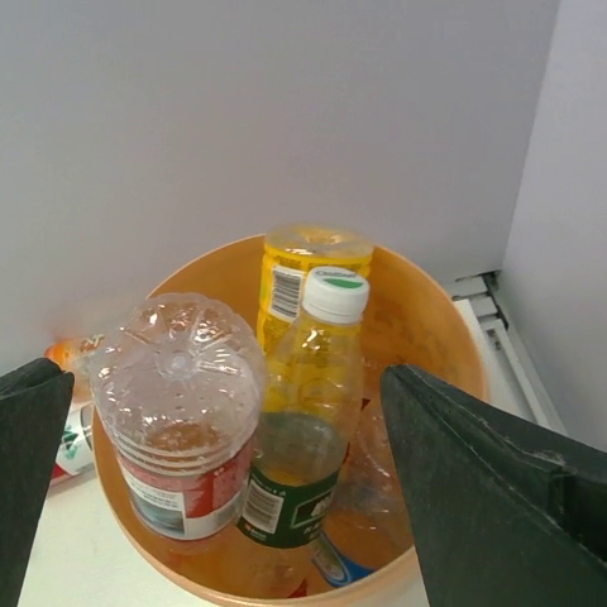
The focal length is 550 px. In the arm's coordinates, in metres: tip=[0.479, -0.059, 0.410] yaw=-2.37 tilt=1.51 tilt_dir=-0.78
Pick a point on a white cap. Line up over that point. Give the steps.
White cap: at (335, 287)
Spot straight below the gripper: (329, 559)
Error right in the image: about 0.031 m
Error up in the image: about 0.092 m
Image right, in the arm's axes = (cos(yaw), sin(yaw)) = (cos(-2.37), sin(-2.37)) = (-0.717, -0.697)
Image up, in the arm's axes = (-sin(yaw), cos(yaw)) = (0.697, -0.717)
Move = error right * image right + error up * image up = 0.031 * (-0.717, -0.697) + 0.092 * (0.697, -0.717) = (0.042, -0.088) m
Target = tip + move = (0.479, -0.059) + (0.042, -0.088) = (0.521, -0.147) m
Distance to move = sqrt(0.042^2 + (-0.088)^2) = 0.098 m
Lined up already (within 0.02 m)? 0.098 >= 0.02, so no
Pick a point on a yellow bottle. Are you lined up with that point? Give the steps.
Yellow bottle: at (305, 245)
Spot straight below the gripper: (329, 559)
Error right in the image: about 0.016 m (as if seen from straight overhead; perspective puts the point's pixel left of the landing spot)
Error up in the image: about 0.142 m
Image right, in the arm's axes = (cos(yaw), sin(yaw)) = (cos(-2.37), sin(-2.37)) = (-0.717, -0.697)
Image up, in the arm's axes = (-sin(yaw), cos(yaw)) = (0.697, -0.717)
Move = error right * image right + error up * image up = 0.016 * (-0.717, -0.697) + 0.142 * (0.697, -0.717) = (0.088, -0.113) m
Target = tip + move = (0.479, -0.059) + (0.088, -0.113) = (0.567, -0.172) m
Distance to move = sqrt(0.088^2 + (-0.113)^2) = 0.143 m
Lined up (within 0.02 m)? 0.143 >= 0.02, so no
